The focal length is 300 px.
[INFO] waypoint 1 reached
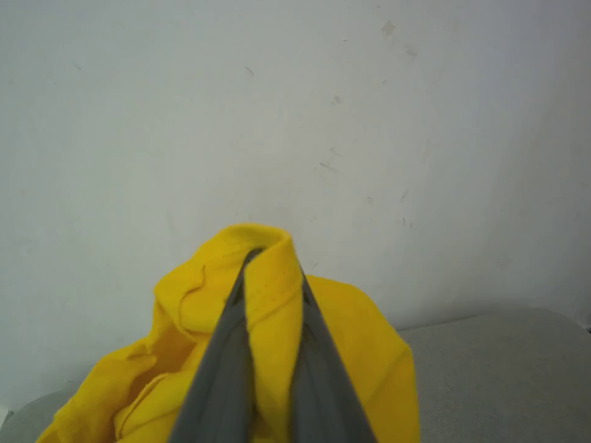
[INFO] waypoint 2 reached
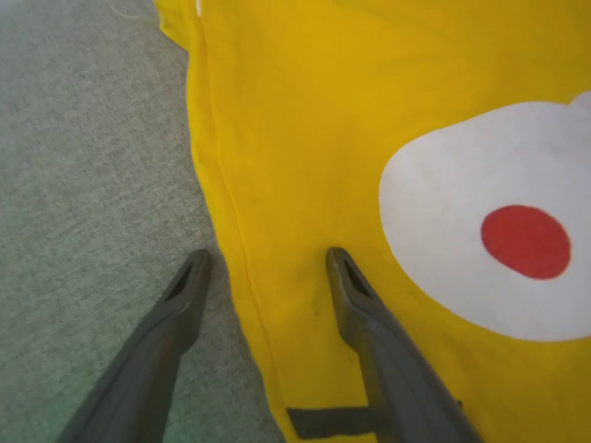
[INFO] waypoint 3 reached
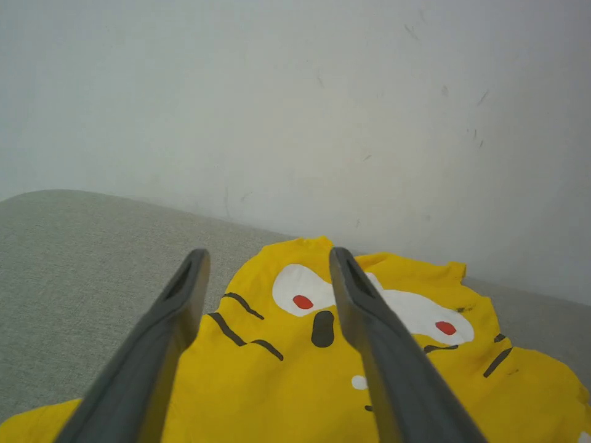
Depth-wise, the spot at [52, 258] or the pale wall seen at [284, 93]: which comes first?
spot at [52, 258]
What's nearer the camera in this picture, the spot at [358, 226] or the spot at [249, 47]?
spot at [249, 47]
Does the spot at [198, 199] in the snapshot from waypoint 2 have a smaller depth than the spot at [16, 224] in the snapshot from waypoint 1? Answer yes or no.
Yes
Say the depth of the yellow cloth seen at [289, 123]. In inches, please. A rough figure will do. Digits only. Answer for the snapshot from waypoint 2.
4
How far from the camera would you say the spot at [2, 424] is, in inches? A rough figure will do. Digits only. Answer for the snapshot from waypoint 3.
6
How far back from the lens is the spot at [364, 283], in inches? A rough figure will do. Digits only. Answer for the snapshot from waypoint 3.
4
